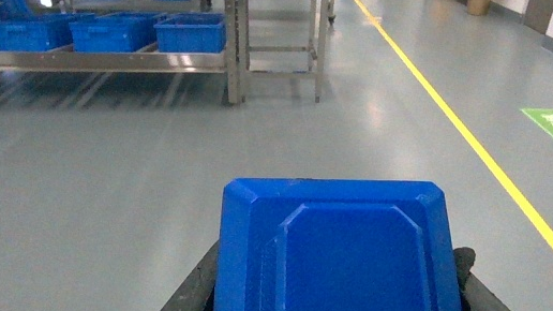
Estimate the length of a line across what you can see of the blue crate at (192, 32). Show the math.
Physical size ≈ 35.1 cm
Opposite edges: (157, 32), (224, 32)
Size in pixels = 224 − 157 = 67 px
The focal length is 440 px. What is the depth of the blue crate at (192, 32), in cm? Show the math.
Distance from the camera = focal length × physical size ÷ size in pixels = 440 × 35.1 ÷ 67 = 230.5 cm
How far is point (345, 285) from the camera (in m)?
0.07
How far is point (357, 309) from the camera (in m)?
0.07
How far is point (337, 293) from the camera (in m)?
0.07
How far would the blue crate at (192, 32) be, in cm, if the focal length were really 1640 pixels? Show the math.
Distance from the camera = focal length × physical size ÷ size in pixels = 1640 × 35.1 ÷ 67 = 859.2 cm
